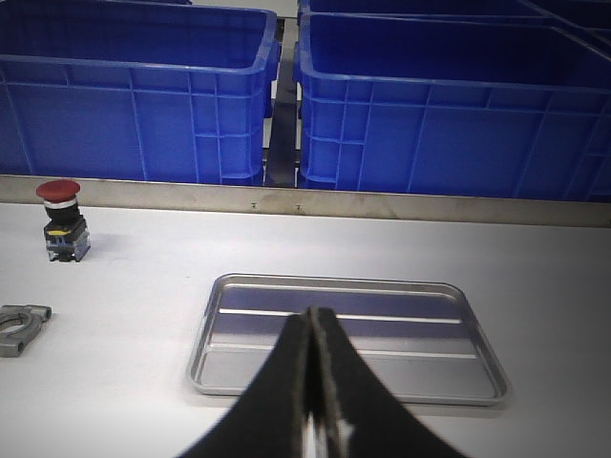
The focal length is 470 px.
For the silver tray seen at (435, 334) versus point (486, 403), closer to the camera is point (486, 403).
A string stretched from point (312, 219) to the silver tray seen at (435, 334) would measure 220 millimeters.
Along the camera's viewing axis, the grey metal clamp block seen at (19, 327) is 377 millimeters out.
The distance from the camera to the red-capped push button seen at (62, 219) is 442 millimeters.
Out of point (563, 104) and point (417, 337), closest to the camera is point (417, 337).
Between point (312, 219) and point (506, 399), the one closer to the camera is point (506, 399).
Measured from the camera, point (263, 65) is 499 millimeters away.
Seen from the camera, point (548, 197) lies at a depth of 555 millimeters.
